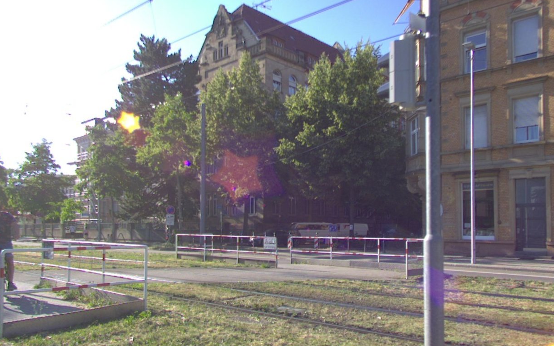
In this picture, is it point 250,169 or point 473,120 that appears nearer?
point 473,120

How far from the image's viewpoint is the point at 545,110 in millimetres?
20417

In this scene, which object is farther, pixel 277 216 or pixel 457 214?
pixel 277 216

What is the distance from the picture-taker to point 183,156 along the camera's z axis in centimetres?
3139

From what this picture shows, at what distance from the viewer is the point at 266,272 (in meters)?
13.3

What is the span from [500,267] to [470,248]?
519 cm

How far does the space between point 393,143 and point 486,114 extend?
16.8ft

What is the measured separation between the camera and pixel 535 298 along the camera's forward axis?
8294 mm

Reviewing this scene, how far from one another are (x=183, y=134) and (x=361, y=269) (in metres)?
21.3

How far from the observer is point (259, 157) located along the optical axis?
31.7 m

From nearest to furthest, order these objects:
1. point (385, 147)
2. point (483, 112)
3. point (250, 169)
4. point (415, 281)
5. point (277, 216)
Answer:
point (415, 281)
point (483, 112)
point (385, 147)
point (250, 169)
point (277, 216)

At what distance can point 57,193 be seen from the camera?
50.5 metres

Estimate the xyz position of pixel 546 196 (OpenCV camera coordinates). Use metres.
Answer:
(12.05, 1.02, 20.21)

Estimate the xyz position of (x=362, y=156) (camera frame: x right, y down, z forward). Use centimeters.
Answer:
(501, -95, 2667)

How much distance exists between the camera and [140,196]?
1619 inches

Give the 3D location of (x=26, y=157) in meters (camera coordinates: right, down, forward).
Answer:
(-27.19, -1.59, 49.73)

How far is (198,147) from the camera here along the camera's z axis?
34134 mm

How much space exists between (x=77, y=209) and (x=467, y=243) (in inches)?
2145

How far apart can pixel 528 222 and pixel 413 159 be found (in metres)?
6.53

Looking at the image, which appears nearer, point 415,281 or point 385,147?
point 415,281

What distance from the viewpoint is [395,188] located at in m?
29.5

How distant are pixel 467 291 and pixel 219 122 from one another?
26719mm

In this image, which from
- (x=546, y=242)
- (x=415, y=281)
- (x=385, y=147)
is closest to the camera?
(x=415, y=281)
